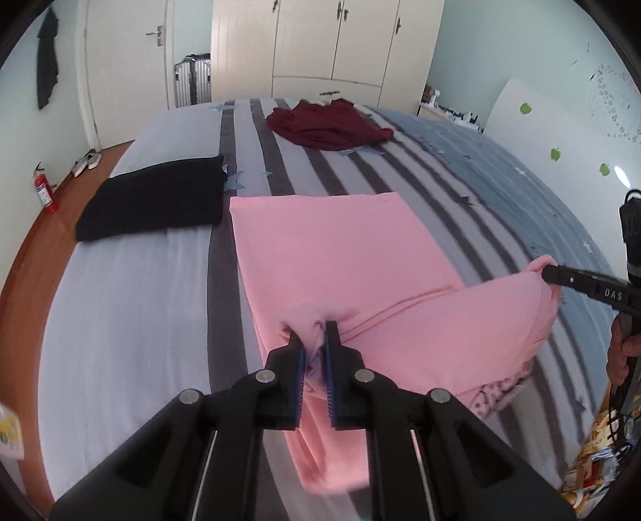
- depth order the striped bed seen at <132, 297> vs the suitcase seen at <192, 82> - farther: The suitcase
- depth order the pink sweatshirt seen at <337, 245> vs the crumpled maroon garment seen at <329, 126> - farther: The crumpled maroon garment
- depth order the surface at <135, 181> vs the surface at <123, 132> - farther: The surface at <123, 132>
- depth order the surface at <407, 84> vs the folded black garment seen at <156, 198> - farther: The surface at <407, 84>
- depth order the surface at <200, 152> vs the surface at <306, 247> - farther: The surface at <200, 152>
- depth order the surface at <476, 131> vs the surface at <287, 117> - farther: The surface at <476, 131>
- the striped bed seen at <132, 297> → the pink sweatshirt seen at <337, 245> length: 0.28 meters
